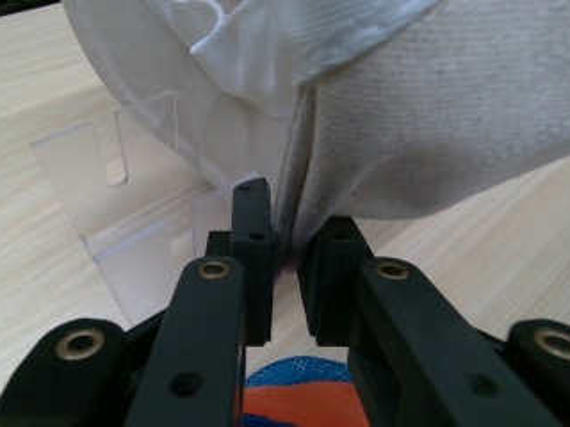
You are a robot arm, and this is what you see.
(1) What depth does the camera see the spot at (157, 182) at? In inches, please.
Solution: 7.8 in
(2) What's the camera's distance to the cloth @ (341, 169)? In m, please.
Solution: 0.082 m
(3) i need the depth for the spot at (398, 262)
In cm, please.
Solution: 8.3 cm
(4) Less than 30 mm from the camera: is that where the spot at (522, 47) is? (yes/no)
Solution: No
